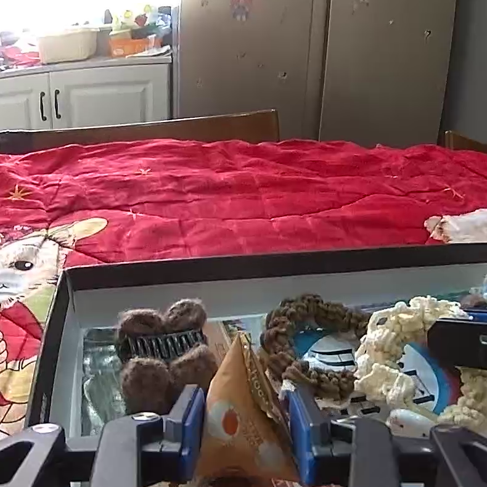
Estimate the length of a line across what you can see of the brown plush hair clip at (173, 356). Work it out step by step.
Physical span ≈ 3.7 cm
Opposite edges: (123, 367), (210, 349)
Span in the image = √((210 − 123)² + (367 − 349)²) = 89 px
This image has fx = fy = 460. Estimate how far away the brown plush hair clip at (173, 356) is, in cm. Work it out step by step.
Depth = focal length × physical span ÷ span in the image = 460 × 3.7 ÷ 89 = 19.1 cm
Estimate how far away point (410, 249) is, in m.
0.281
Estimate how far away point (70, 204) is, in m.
0.399
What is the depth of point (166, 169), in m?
0.470
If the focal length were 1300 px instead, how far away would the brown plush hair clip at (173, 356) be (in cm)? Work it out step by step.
Depth = focal length × physical span ÷ span in the image = 1300 × 3.7 ÷ 89 = 54.0 cm
